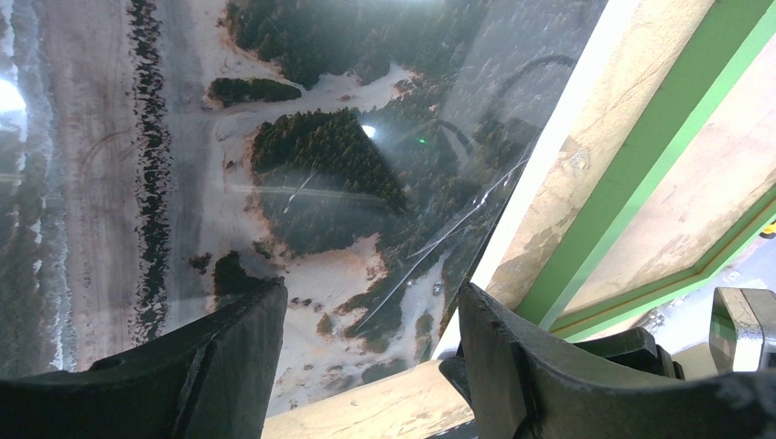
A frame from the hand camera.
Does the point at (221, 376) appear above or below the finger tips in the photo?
Below.
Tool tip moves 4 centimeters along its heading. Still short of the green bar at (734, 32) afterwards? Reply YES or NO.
YES.
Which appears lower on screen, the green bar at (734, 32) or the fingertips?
The fingertips.
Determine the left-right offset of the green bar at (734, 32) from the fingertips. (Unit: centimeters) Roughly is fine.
Right by 14 centimeters.
